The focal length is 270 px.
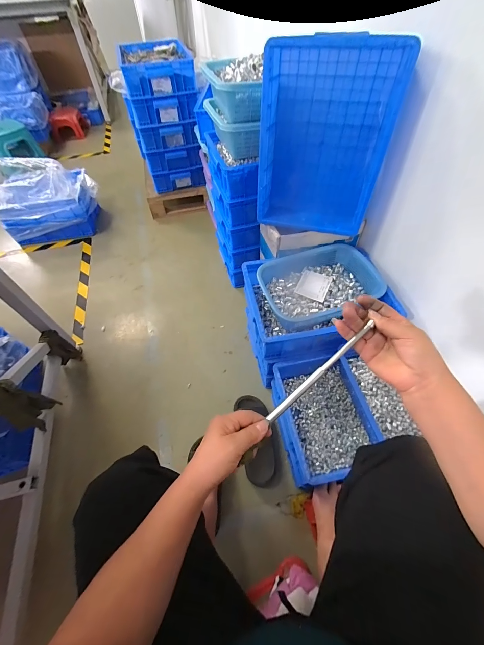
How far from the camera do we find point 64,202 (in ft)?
4.21

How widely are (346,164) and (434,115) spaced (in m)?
0.23

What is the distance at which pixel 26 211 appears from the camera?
4.135 ft

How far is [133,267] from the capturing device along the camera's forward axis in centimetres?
128.4

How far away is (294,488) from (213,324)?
2.095 ft

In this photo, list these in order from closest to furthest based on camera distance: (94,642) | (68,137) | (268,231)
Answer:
(94,642) < (268,231) < (68,137)

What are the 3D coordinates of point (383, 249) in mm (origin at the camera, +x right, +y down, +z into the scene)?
(423, -219, 805)

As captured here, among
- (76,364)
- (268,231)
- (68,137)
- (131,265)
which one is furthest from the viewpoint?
(68,137)

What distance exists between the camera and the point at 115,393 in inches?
37.05

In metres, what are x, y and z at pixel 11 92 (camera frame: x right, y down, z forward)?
(-1.533, -1.533, 1.792)

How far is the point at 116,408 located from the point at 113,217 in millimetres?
1075

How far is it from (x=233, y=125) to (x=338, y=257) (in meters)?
0.50

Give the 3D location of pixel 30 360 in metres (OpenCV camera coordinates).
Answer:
(-0.606, 0.109, 0.773)

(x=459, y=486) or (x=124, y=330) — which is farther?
(x=124, y=330)

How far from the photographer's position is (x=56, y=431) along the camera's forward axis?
855 millimetres

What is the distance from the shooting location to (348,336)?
37.8 cm

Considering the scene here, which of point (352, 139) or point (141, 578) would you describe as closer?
point (141, 578)

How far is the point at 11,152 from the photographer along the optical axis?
5.430 feet

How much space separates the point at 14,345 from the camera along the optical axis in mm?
822

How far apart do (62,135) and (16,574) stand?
8.223 feet

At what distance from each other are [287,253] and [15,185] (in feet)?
4.43

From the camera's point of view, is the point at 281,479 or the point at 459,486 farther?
the point at 281,479

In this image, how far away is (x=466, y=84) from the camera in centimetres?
49.2
